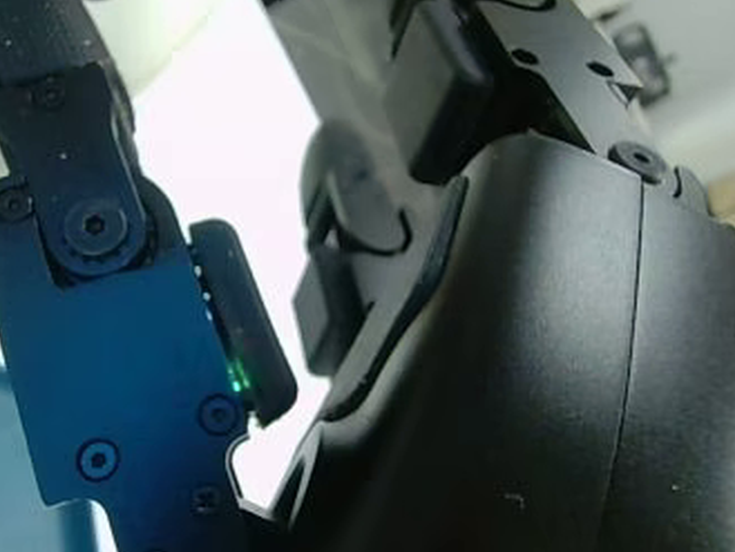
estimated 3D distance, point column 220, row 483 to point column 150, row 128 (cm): 36.3
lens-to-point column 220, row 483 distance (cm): 7.0
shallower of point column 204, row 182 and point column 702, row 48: point column 204, row 182
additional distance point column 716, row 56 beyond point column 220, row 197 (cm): 296.9
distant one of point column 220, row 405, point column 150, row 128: point column 150, row 128
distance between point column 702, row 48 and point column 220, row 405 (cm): 386.1
